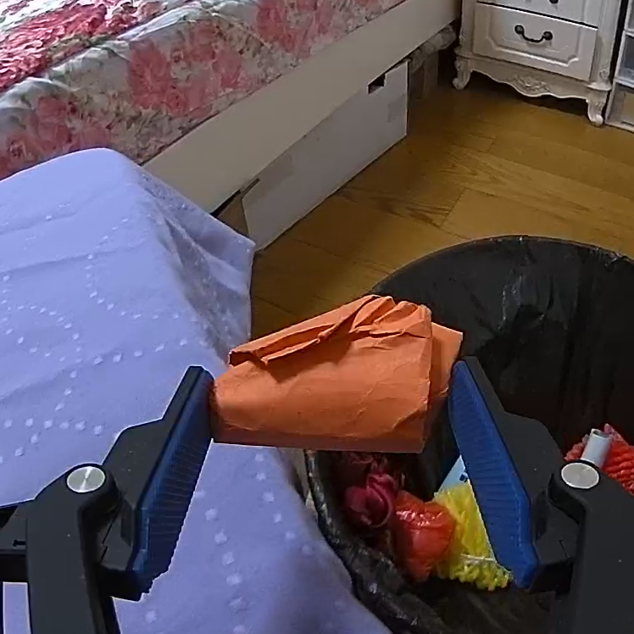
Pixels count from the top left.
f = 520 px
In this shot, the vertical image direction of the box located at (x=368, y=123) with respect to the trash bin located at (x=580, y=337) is up.
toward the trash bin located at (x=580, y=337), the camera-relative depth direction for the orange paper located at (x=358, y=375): farther
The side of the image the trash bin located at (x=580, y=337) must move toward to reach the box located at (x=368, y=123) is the left.
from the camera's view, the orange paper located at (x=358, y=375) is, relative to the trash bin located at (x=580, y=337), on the left.
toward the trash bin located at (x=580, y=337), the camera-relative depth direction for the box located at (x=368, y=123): closer
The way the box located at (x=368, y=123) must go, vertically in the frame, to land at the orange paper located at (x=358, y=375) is down.
